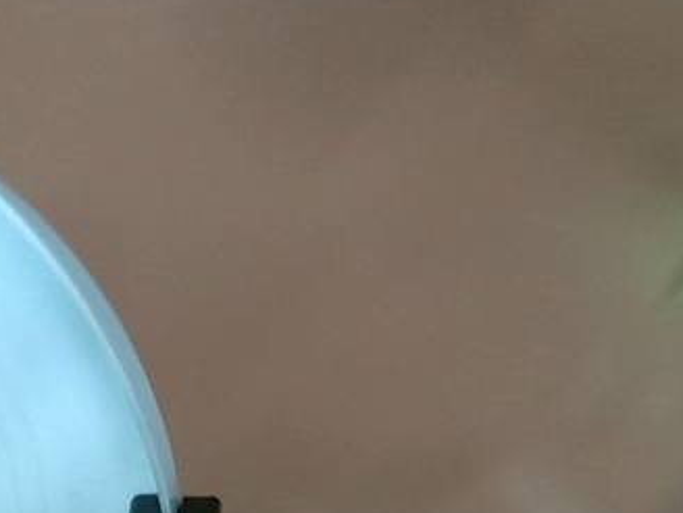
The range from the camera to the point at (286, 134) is 56.8 centimeters.
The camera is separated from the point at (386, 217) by 60.1 centimeters.
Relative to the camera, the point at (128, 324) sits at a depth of 57.9 centimeters.
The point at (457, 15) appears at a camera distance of 57.2 centimeters.
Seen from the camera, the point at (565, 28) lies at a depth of 59.2 centimeters.
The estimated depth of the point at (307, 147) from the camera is 57.4 centimeters.
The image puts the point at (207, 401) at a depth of 60.9 centimeters.
